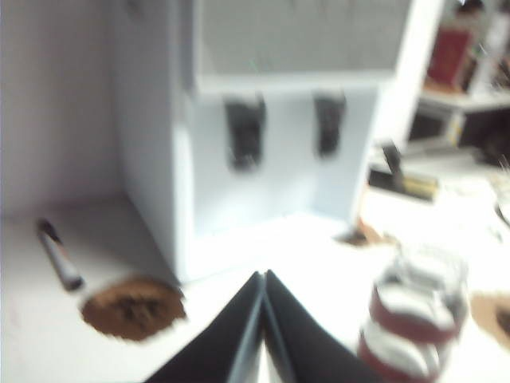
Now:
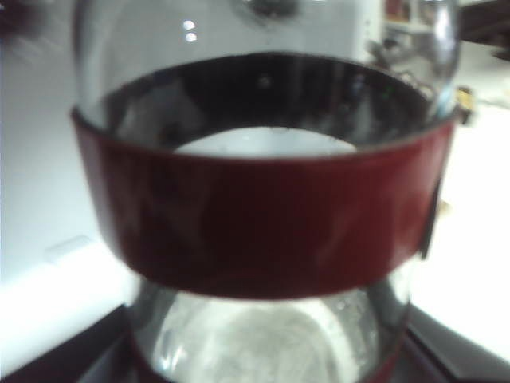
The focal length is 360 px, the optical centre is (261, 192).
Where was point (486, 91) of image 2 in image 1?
[450, 181]
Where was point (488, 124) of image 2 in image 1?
[444, 202]
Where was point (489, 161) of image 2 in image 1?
[436, 223]
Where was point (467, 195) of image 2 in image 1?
[417, 238]
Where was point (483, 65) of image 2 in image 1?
[458, 162]
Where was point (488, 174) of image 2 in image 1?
[432, 229]
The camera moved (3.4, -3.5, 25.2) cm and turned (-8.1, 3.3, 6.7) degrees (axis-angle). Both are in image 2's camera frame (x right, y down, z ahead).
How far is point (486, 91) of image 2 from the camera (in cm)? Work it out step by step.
Match in image 1: (450, 181)
Lens distortion: small
Corrected for the turn = (450, 181) rotated by (8.1, -3.3, -6.7) degrees = (422, 110)
Parallax in x = 422 - 486 = -64 px
Pixels from centre = 422 - 261 = 161 px
Depth = (focal length * move right - pixels from centre * move ahead) / parallax = (360 * 3.4 - 161 * 25.2) / (-64) = (1224 - 4057.2) / (-64) = -2833.2 / (-64) = 44.3 cm
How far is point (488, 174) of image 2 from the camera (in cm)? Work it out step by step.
Match in image 1: (432, 229)
Lens distortion: small
Corrected for the turn = (432, 229) rotated by (8.1, -3.3, -6.7) degrees = (407, 159)
Parallax in x = 407 - 488 = -81 px
Pixels from centre = 407 - 261 = 146 px
Depth = (focal length * move right - pixels from centre * move ahead) / parallax = (360 * 3.4 - 146 * 25.2) / (-81) = (1224 - 3679.2) / (-81) = -2455.2 / (-81) = 30.3 cm
